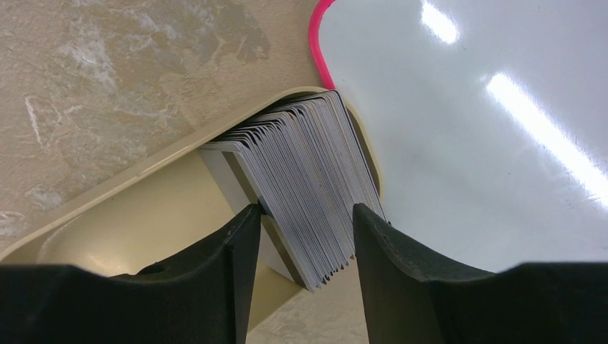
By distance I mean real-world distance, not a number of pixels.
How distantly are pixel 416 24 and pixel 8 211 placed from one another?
0.712 feet

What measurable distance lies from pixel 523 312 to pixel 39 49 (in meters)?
0.189

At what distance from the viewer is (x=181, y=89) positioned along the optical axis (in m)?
0.165

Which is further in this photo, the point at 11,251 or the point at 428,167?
the point at 428,167

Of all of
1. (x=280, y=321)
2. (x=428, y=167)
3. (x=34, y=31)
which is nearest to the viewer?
(x=34, y=31)

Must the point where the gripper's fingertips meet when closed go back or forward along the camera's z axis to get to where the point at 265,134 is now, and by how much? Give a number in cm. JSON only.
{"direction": "back", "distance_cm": 1.8}

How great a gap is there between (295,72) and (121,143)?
10.6cm

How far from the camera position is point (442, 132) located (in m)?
0.182

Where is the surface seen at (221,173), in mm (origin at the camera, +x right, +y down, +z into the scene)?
(-45, -2, 159)

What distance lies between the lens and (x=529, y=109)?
0.166 m

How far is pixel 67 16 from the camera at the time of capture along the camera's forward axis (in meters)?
0.138

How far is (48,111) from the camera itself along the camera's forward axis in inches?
5.55

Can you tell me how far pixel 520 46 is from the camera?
15.4cm

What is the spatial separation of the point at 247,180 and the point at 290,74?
86 mm

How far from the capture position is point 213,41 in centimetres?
16.8

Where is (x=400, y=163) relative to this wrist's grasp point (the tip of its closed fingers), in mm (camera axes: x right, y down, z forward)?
(59, -24, 47)

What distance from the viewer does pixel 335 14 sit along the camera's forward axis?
0.167 metres

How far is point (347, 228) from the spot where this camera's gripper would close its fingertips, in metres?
0.026

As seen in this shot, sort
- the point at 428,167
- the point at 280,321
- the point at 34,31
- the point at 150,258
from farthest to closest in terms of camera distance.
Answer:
1. the point at 280,321
2. the point at 428,167
3. the point at 150,258
4. the point at 34,31

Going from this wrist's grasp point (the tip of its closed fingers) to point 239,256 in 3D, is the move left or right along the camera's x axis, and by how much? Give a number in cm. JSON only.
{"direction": "left", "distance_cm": 2.1}

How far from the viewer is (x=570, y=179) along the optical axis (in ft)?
0.581

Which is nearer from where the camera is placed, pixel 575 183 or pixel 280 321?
pixel 575 183

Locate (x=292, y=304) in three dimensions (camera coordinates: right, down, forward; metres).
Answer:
(-0.013, 0.093, 0.227)

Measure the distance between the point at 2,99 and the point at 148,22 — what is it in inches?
2.79

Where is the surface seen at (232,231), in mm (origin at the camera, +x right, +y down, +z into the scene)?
(-26, 18, 105)

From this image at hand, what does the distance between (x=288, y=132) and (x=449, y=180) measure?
0.115 metres
